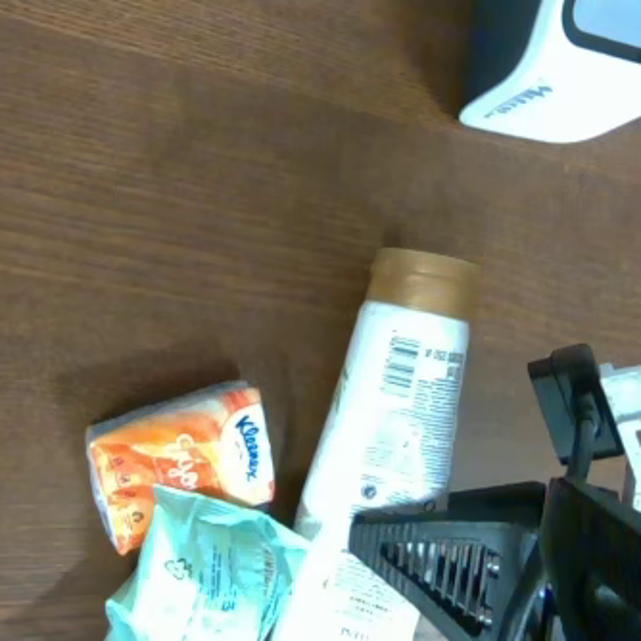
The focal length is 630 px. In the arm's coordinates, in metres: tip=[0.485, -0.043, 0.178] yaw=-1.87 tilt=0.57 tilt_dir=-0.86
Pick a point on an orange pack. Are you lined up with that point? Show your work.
Orange pack: pixel (189, 442)
Going straight down, the gripper lands at: (95, 379)
Gap right in the image ≈ 0.036 m
Gap up in the image ≈ -0.024 m
Image right, in the arm's axes = (cos(yaw), sin(yaw)) = (cos(-1.87), sin(-1.87)) = (-0.295, -0.956)
Image up, in the arm's axes = (-sin(yaw), cos(yaw)) = (0.956, -0.295)
Move = gap right × image right + gap up × image up = 0.036 × (-0.295, -0.956) + (-0.024) × (0.956, -0.295) = (-0.034, -0.027) m
Target = tip + move = (0.485, -0.043) + (-0.034, -0.027) = (0.451, -0.070) m
Distance to move = √((-0.034)² + (-0.027)²) = 0.043 m
Lined up (within 0.02 m)? 0.043 ≥ 0.02, so no
